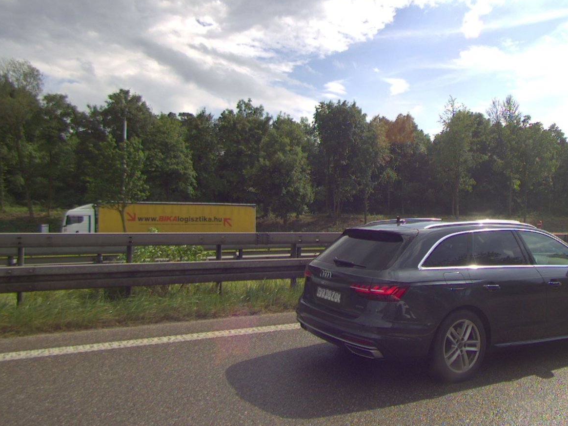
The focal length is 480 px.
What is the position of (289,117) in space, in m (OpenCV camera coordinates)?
(0.84, -12.28, 64.47)

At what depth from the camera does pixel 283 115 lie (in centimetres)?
6503

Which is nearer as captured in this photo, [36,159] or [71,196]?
[36,159]

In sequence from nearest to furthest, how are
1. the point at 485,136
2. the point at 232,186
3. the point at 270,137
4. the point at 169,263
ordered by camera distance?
the point at 169,263 → the point at 270,137 → the point at 232,186 → the point at 485,136

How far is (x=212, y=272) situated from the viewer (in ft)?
24.2

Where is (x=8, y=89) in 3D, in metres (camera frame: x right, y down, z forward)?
(-35.10, -15.28, 66.16)

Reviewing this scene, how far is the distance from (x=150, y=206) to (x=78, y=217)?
585 cm

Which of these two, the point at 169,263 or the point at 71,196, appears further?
the point at 71,196

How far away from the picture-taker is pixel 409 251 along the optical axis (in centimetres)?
426

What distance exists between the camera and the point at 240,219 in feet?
151

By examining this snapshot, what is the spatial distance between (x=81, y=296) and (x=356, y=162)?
5247cm

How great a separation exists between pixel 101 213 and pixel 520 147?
4957 cm

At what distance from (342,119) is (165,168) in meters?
22.4

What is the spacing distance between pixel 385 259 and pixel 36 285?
469 centimetres

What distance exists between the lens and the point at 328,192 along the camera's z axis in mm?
65647

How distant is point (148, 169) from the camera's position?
53.4 m

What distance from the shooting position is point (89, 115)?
197 feet

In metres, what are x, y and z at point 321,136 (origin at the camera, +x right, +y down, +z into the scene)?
(5.02, -9.54, 62.64)

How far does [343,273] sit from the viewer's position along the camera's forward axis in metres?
4.13

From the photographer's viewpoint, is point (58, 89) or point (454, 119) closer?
point (58, 89)

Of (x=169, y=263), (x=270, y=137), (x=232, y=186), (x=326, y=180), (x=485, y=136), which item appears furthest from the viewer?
(x=485, y=136)

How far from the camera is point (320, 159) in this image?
6630 cm

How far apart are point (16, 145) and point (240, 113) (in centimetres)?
2482
